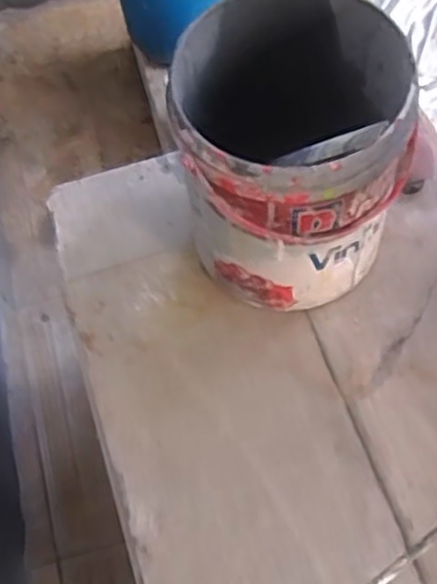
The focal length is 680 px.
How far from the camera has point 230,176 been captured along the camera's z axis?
45.2cm

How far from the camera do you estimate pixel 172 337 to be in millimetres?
598

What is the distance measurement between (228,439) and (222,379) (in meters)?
0.054

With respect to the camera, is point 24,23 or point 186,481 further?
point 24,23

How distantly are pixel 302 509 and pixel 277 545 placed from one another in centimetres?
3.4

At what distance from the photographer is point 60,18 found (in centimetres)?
139.4

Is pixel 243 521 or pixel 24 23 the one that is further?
pixel 24 23

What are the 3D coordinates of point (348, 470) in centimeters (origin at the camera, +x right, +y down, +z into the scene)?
(10.4, 14.3, 53.1)

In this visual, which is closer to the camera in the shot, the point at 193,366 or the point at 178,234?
the point at 193,366

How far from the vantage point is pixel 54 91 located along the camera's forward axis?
4.236 ft

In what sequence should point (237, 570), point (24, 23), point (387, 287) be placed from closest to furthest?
point (237, 570) < point (387, 287) < point (24, 23)

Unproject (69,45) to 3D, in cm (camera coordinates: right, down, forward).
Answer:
(-28.4, -47.0, 133.8)

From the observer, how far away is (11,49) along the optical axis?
1.337 metres

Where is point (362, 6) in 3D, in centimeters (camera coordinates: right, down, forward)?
(10.7, -21.0, 51.3)

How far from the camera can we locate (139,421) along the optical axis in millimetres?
563

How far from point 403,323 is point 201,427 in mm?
199

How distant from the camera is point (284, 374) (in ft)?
1.901

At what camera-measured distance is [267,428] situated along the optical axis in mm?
556

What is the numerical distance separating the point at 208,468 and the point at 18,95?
3.175ft

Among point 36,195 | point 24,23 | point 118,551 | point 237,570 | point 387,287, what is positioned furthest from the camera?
point 24,23

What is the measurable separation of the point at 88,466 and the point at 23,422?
4.51 inches

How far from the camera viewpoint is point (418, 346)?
1.902ft

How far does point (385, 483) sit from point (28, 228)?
817 mm
